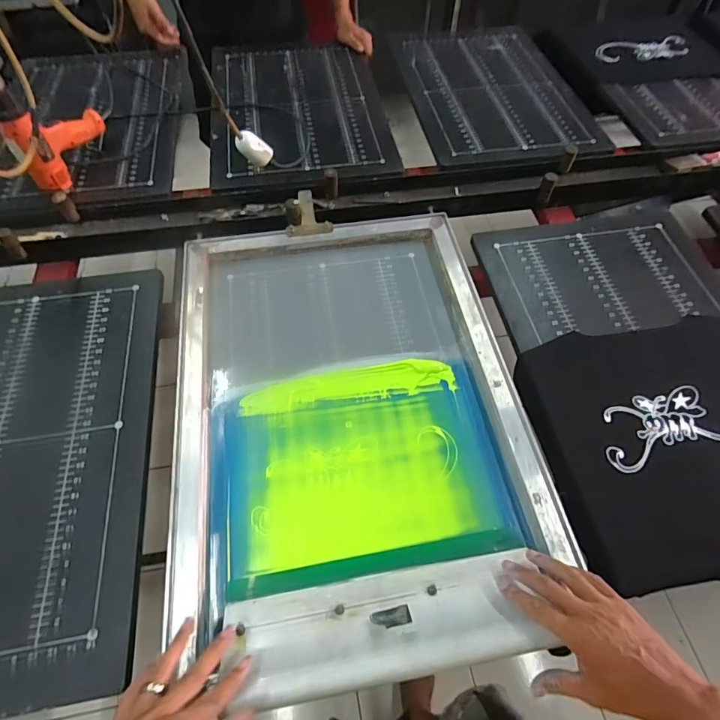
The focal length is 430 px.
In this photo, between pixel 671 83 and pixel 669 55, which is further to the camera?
pixel 669 55

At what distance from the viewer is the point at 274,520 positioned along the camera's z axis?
21.24 inches

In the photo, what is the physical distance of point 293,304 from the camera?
71.7cm

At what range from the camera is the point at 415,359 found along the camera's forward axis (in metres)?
0.652

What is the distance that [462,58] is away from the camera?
1.100 metres

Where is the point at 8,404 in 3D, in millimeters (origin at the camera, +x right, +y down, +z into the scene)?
(-503, 64, 622)

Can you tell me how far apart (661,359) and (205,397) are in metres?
0.665

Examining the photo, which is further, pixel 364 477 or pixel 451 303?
pixel 451 303

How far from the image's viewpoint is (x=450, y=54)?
1110 millimetres

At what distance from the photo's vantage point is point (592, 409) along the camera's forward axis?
0.625m

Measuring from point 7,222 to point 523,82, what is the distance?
1178mm

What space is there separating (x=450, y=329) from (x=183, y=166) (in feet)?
5.694

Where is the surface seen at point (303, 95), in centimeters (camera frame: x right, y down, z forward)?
(-13.2, -61.5, 101.1)

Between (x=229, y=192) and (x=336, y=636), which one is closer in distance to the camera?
(x=336, y=636)

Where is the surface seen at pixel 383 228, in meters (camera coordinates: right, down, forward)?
(0.042, -0.232, 0.766)

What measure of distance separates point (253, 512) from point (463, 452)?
0.931 feet

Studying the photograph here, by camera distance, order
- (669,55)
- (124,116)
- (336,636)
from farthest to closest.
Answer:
(669,55)
(124,116)
(336,636)

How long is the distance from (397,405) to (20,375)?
22.02 inches

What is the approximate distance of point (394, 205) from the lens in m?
0.800

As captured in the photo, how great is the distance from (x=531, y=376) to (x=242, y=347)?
44.5 centimetres

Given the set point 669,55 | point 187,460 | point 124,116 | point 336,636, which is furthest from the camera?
point 669,55

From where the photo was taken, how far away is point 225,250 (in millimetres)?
746

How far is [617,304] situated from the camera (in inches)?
28.05
